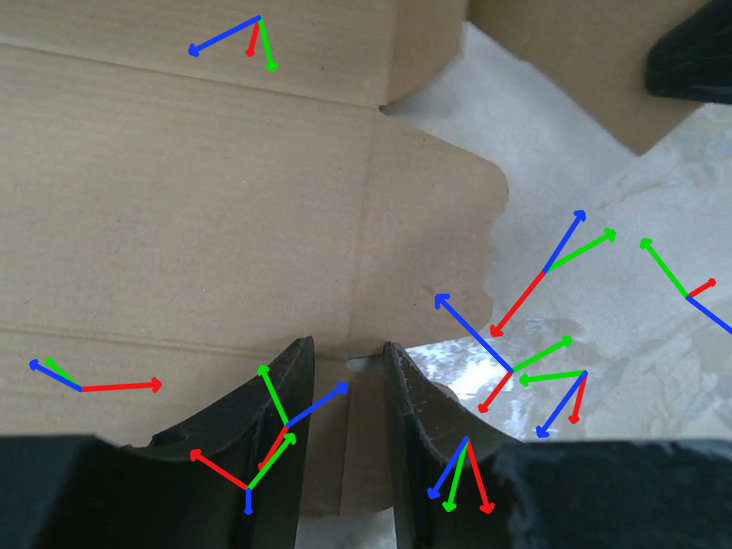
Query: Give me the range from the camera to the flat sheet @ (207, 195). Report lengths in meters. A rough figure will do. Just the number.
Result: 0.15
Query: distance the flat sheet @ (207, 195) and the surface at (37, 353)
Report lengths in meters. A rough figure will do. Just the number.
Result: 0.07
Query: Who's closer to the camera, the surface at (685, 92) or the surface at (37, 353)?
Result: surface at (685, 92)
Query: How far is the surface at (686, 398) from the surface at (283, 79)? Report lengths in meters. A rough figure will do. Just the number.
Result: 0.20
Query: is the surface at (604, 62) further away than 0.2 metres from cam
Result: Nope
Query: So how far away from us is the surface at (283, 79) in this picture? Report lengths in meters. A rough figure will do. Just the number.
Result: 0.16
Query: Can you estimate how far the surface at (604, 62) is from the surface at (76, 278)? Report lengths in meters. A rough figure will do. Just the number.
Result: 0.17
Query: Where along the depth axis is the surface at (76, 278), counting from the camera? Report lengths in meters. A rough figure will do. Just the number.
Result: 0.14
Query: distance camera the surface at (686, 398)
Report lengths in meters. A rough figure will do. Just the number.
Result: 0.18
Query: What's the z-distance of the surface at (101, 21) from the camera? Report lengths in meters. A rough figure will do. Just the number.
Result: 0.15
